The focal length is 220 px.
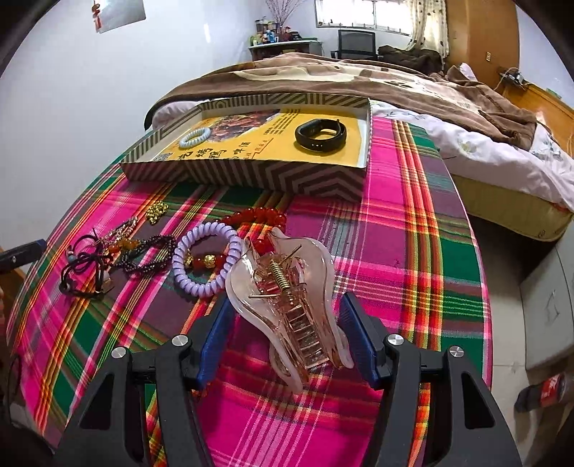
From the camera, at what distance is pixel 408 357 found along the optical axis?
6.3cm

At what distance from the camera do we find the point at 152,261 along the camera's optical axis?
6.42 inches

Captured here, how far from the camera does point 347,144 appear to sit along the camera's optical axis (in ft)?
0.79

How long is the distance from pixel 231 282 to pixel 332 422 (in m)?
0.09

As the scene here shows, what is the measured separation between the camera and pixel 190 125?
35.9cm

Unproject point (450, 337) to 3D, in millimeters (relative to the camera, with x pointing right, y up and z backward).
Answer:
(102, -60, -98)

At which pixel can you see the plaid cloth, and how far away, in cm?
(401, 251), 14.4 cm

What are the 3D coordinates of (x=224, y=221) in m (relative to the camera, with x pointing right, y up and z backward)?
(-0.049, 0.016, -0.173)

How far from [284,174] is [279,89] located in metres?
0.61

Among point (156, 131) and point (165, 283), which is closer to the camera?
point (165, 283)

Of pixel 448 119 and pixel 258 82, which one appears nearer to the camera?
pixel 448 119

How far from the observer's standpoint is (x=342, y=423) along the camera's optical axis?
81 millimetres

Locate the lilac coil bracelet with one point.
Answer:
(206,262)

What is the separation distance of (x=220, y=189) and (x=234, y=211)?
43 millimetres

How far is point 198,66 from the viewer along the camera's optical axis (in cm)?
136.3

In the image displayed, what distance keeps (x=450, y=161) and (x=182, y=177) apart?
60.2 centimetres

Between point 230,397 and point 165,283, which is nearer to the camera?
point 230,397

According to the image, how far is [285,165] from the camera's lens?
0.17 meters

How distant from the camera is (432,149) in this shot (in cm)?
23.5
